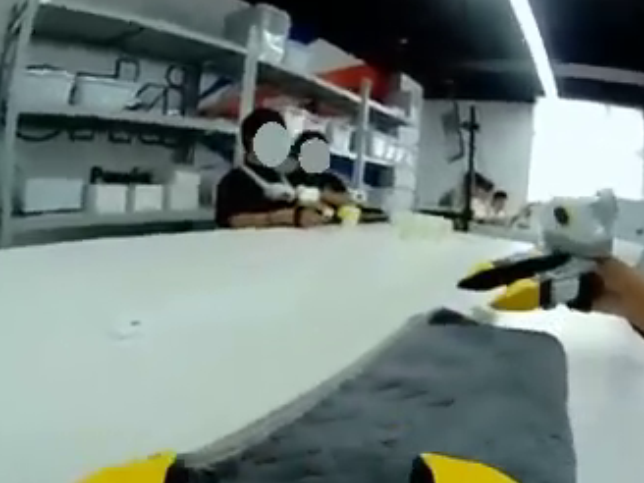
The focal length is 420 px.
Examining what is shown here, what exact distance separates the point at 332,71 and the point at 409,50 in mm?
1035

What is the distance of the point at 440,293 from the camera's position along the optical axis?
2.129ft

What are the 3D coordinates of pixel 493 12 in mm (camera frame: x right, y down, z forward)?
(1731, -2308, 3473)

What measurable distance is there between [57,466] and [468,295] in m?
0.622

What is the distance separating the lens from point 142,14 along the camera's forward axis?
2.509 metres

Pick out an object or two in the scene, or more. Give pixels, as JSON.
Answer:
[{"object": "grey quilted towel", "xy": [425, 427]}]

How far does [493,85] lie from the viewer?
18.143ft

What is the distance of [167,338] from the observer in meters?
0.368

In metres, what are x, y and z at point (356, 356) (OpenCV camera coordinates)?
(0.032, 0.105, 0.373)

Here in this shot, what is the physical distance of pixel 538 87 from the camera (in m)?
5.178

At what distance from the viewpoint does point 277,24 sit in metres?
2.823

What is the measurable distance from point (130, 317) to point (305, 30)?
426.9 cm

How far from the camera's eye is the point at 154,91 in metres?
2.718

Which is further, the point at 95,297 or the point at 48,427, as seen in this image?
the point at 95,297

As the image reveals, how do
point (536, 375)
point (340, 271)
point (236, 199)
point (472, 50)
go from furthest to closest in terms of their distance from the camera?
1. point (472, 50)
2. point (236, 199)
3. point (340, 271)
4. point (536, 375)

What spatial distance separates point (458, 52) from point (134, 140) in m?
3.955

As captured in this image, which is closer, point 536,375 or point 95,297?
point 536,375

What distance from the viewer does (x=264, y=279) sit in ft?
2.142
